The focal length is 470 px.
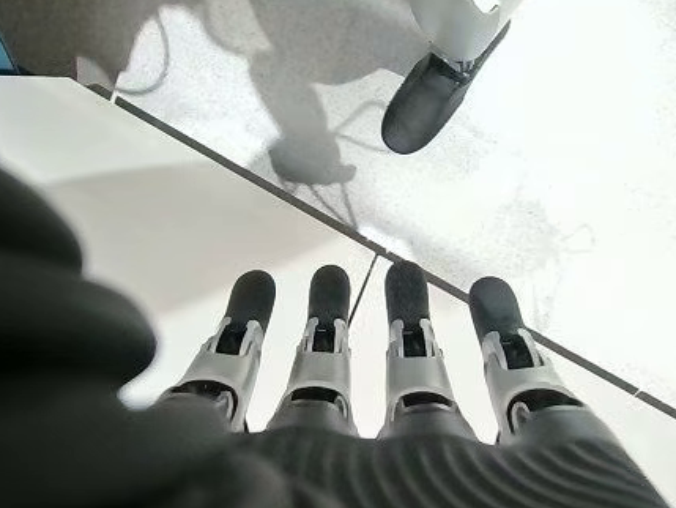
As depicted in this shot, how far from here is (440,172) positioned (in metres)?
0.563

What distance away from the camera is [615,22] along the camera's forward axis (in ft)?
1.597

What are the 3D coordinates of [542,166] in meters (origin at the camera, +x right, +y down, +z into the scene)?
(0.230, -0.098, 0.539)

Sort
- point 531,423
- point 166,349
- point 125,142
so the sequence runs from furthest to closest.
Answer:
point 125,142, point 166,349, point 531,423

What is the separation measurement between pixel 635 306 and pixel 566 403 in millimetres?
560

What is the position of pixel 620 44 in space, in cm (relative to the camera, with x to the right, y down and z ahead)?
(28.5, -21.0, 49.1)

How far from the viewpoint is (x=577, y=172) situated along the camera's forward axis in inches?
20.99

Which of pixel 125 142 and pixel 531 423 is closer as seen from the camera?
pixel 531 423

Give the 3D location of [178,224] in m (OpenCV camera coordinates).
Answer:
(-0.127, -0.023, 0.376)

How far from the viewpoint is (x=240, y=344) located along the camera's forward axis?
11.9 centimetres

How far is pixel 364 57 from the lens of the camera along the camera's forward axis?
543mm

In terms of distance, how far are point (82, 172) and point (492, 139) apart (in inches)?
16.43

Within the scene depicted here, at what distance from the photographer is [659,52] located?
0.486m

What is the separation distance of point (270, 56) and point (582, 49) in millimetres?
336

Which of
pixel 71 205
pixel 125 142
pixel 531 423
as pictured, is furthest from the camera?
pixel 125 142

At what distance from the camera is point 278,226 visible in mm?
461

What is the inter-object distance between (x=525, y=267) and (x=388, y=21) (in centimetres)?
32.2

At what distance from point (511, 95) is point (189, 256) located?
0.389 m

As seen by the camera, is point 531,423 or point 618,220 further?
point 618,220

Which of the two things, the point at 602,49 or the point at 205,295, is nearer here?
the point at 205,295

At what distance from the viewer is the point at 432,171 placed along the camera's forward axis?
1.849ft

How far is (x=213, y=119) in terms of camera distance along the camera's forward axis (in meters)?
0.592

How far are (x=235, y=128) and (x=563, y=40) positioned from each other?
375mm
